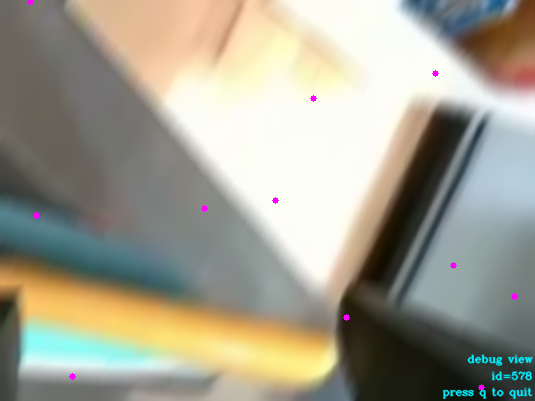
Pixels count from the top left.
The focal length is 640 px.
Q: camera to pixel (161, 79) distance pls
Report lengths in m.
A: Approx. 0.207m.
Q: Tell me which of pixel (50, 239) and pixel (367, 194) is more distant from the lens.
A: Pixel (367, 194).
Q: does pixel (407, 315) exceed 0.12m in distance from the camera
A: No.
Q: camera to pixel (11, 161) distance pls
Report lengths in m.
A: Approx. 0.175m.
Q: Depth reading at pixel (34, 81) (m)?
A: Approx. 0.175m.
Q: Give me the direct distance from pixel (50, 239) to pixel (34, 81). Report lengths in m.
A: Approx. 0.050m.
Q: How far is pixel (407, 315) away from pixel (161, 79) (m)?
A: Approx. 0.134m.
